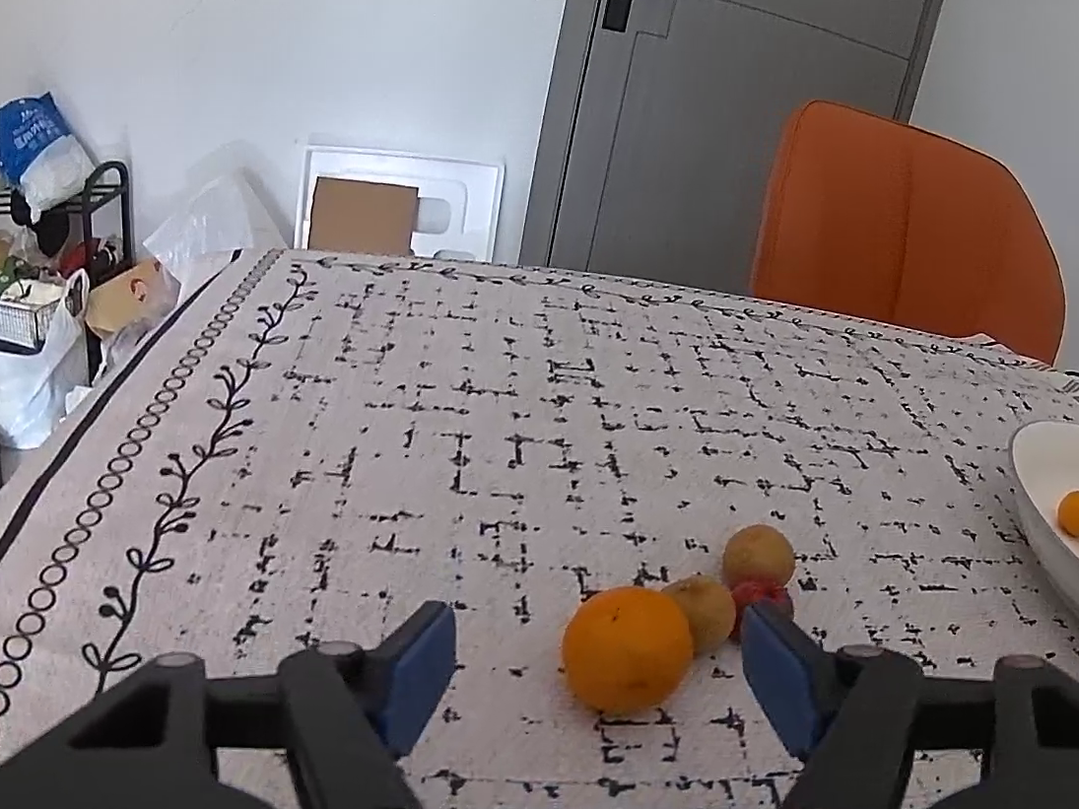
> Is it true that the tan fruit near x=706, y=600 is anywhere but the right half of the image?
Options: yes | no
no
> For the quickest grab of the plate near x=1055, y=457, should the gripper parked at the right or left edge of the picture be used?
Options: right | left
right
